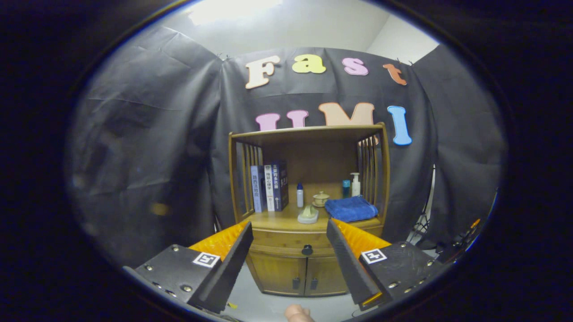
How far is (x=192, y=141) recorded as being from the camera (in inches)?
26.15

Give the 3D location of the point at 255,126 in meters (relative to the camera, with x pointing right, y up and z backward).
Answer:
(-0.215, 0.293, -0.873)

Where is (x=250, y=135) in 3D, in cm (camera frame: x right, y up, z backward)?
(-13.9, 13.0, -50.3)

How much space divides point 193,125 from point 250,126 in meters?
0.358

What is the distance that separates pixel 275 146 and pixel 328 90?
1.762 ft

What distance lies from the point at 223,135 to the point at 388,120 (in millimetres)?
1054

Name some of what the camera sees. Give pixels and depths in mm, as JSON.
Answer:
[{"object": "dark round knob", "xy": [306, 250], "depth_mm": 420}, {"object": "countertop", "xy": [273, 220], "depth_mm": 549}, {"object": "wooden cabinet", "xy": [280, 239], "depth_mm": 462}, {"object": "shelf roof", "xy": [308, 132], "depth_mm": 502}, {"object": "folded blue towel", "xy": [350, 208], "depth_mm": 490}]

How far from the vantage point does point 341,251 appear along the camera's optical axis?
0.302 ft

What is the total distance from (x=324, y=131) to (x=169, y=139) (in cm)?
69.7

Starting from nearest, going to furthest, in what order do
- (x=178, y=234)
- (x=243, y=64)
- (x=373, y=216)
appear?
(x=373, y=216) < (x=178, y=234) < (x=243, y=64)

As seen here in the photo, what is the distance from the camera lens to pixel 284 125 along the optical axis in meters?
0.842

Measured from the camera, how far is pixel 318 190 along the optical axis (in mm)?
796

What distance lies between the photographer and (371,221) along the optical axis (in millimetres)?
438

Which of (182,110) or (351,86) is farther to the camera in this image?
(351,86)

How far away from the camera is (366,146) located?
603 mm

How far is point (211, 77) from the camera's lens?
0.741 meters

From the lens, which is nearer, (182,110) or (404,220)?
(182,110)

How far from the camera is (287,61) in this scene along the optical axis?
32.25 inches
